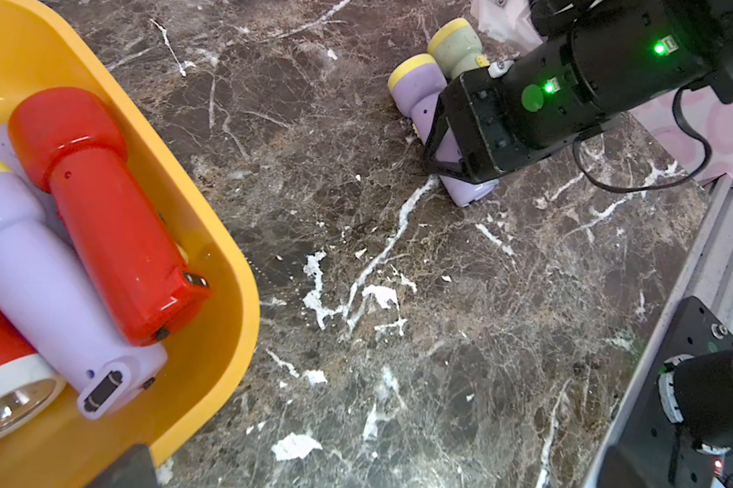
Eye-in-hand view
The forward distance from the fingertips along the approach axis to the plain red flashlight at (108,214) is 11.6 centimeters.
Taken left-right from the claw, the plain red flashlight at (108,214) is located 11.9 centimeters to the left.
